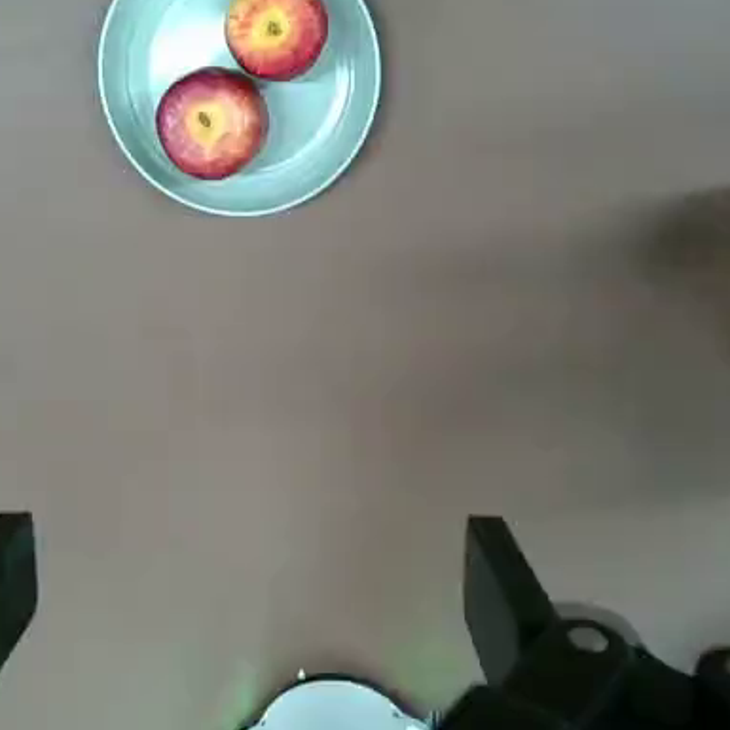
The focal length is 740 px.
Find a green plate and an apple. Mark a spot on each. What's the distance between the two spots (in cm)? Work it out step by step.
Green plate: at (162, 33), depth ≈ 52.8 cm
Apple: at (275, 14), depth ≈ 46.4 cm
Difference in the image plane ≈ 8.4 cm
Depth difference = 52.8 - 46.4 = 6.4 cm
Total distance = √(difference in the image plane² + depth difference²) = √(8.4² + 6.4²) = 10.6 cm
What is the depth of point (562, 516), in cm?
63.1
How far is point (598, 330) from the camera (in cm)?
58.4
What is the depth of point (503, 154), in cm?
54.9
